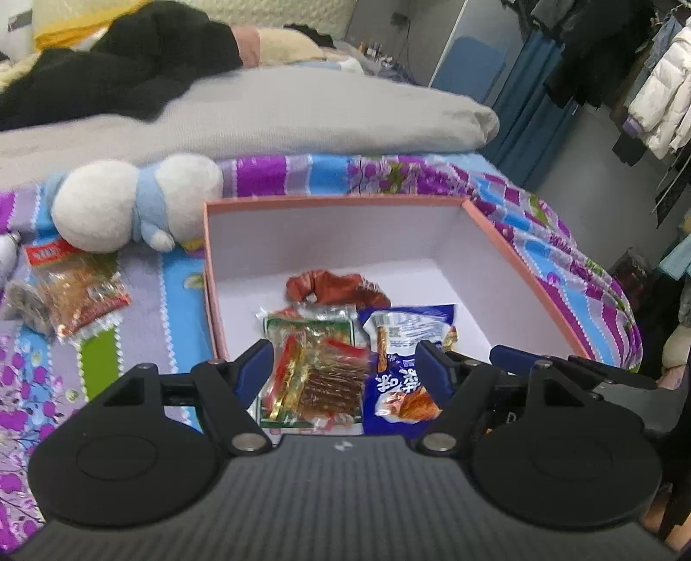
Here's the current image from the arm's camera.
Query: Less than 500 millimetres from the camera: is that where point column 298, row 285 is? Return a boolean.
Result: True
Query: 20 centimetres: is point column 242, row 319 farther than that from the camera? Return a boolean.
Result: True
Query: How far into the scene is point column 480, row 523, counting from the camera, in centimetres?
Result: 3.6 centimetres.
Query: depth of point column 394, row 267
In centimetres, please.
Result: 45.8 centimetres.
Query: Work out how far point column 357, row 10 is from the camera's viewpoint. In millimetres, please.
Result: 1486 millimetres.
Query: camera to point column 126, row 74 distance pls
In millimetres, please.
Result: 450 millimetres.
